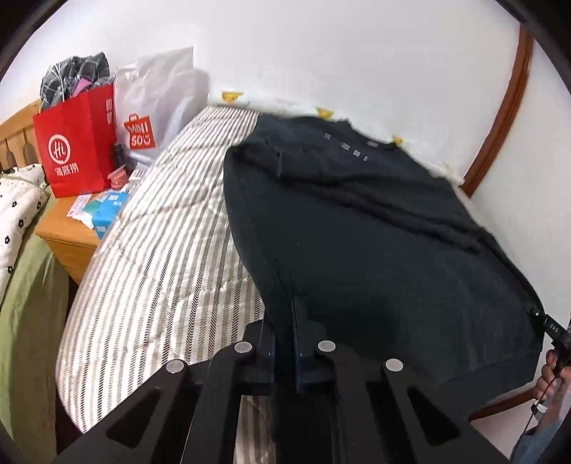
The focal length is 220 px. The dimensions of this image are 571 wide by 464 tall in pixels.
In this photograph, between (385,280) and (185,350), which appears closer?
(185,350)

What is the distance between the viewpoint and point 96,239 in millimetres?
327

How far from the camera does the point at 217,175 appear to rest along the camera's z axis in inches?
10.30

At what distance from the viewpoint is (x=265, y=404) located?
120 millimetres

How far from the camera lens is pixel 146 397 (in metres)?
0.05

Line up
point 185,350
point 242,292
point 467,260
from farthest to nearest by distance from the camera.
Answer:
point 467,260
point 242,292
point 185,350

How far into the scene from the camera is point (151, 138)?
0.41 metres

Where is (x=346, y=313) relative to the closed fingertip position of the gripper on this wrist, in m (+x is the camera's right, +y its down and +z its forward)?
(0.050, 0.016, 0.030)

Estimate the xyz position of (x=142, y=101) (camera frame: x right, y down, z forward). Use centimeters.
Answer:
(-31.0, -32.5, 33.1)

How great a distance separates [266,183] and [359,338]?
19.0 cm

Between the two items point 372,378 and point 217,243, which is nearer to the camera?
point 372,378

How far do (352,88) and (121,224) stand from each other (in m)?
0.61

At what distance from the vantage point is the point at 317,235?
212 millimetres

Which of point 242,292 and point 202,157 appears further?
point 202,157

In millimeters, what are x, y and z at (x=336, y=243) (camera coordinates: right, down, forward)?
(52, -4, 209)

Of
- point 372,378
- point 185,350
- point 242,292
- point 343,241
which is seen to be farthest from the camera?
point 343,241

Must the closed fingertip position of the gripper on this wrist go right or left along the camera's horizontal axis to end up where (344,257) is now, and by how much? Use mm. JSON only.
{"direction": "right", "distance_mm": 58}

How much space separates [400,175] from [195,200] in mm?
334

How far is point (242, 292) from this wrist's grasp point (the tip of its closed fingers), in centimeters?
5.0

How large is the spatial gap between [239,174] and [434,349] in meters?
0.28

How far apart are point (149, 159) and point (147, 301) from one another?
472 millimetres

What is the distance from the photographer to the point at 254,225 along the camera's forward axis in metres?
0.20

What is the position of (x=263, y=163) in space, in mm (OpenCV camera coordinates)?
(-24, -106, 260)

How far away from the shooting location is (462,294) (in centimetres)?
19.8

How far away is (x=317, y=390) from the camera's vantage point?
0.07 metres

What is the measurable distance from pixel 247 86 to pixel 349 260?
0.53m

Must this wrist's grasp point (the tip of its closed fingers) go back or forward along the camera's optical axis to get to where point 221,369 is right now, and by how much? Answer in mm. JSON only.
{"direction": "back", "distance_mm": 65}
